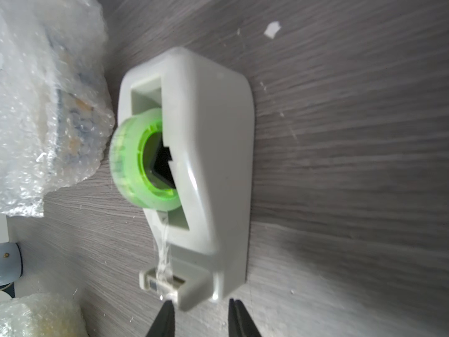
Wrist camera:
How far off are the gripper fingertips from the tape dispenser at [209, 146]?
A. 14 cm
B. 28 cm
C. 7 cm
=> C
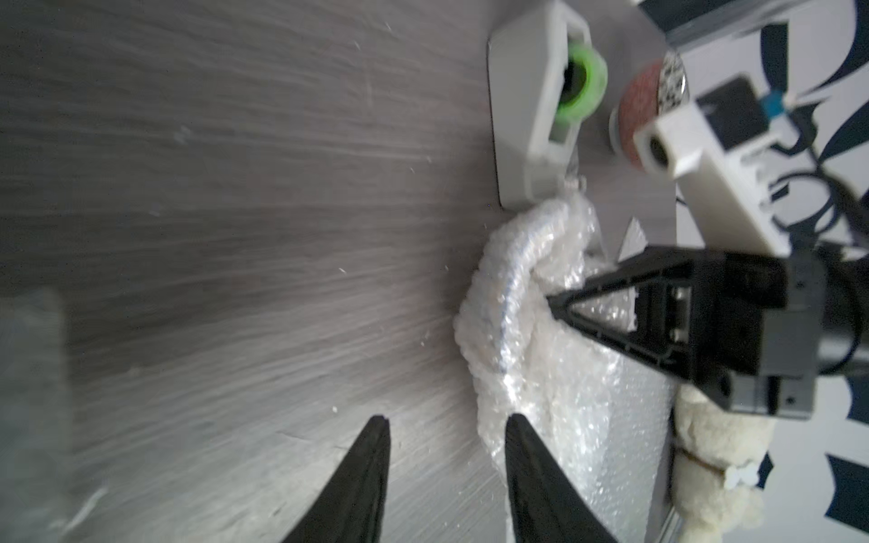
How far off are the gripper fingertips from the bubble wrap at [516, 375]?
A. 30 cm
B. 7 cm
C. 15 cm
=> B
